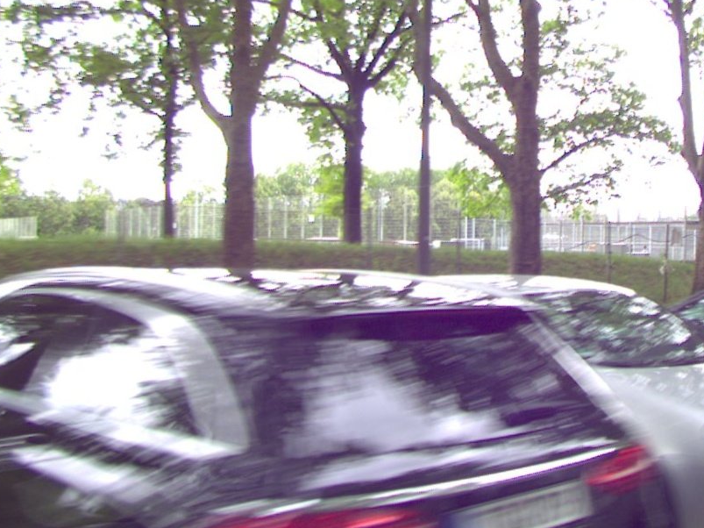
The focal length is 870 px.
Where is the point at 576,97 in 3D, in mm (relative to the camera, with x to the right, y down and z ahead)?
(8950, -6369, 33728)

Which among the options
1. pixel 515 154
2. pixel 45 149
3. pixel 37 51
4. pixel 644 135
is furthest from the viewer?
pixel 644 135

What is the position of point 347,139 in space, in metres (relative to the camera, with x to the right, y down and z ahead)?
(-0.08, -4.21, 30.73)

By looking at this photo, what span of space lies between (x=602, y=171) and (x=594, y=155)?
203 inches

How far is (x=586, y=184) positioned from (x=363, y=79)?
9.90m

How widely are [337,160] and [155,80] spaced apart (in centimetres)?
856

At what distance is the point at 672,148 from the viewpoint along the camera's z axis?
32.6m

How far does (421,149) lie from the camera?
17.2m

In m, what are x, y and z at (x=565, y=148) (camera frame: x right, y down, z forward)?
(8.46, -4.38, 33.65)

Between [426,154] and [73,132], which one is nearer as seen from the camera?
[426,154]

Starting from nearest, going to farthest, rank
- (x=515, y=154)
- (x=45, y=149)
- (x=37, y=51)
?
1. (x=515, y=154)
2. (x=37, y=51)
3. (x=45, y=149)

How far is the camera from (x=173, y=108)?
77.0 ft

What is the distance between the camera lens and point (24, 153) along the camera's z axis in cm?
2936

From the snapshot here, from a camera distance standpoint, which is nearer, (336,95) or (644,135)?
(336,95)

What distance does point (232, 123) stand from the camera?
1461cm

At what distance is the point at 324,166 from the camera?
31.1 metres

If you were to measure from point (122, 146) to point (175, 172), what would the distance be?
15.4 ft

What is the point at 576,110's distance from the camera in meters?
34.0

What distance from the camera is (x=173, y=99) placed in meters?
23.1

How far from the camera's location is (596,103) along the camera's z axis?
119 feet

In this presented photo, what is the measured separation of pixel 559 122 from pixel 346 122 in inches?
398

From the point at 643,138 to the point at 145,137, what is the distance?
19779 millimetres

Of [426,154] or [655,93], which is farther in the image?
[655,93]
